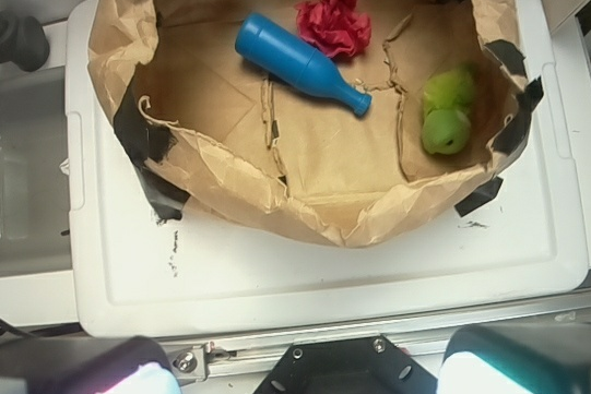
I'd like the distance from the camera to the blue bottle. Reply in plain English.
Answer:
266 millimeters or so.
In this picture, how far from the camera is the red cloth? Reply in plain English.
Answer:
Estimated at 266 millimeters.
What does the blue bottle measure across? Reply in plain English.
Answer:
About 32 millimeters across.
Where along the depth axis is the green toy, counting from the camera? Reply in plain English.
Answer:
Close to 255 millimeters.
